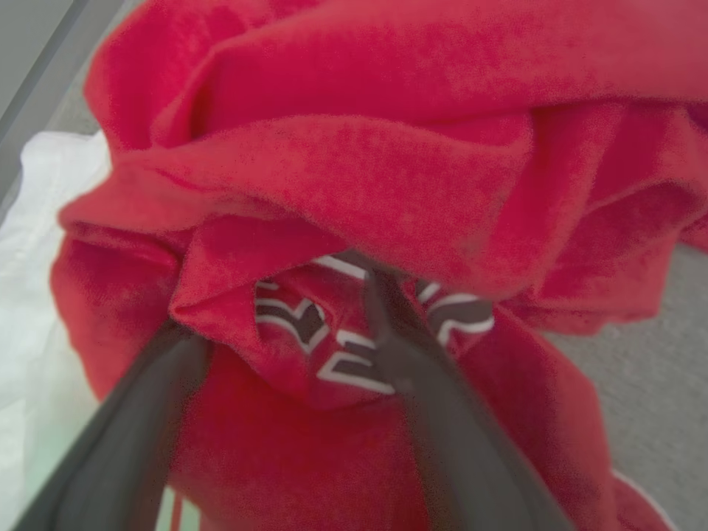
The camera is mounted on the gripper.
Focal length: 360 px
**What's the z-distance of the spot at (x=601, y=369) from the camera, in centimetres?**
roughly 12.5 centimetres

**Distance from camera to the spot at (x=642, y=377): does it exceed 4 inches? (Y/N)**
Y

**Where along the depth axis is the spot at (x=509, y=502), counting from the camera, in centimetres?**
roughly 5.5 centimetres

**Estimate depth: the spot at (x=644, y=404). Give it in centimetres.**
roughly 12.6 centimetres

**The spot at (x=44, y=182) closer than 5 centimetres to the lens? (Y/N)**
N

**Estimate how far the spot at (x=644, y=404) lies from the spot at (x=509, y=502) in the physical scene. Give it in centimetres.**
roughly 10.1 centimetres

